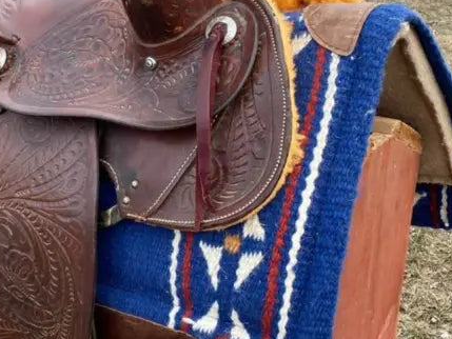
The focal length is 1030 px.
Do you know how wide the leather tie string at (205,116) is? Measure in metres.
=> 0.016
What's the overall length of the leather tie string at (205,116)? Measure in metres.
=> 0.223
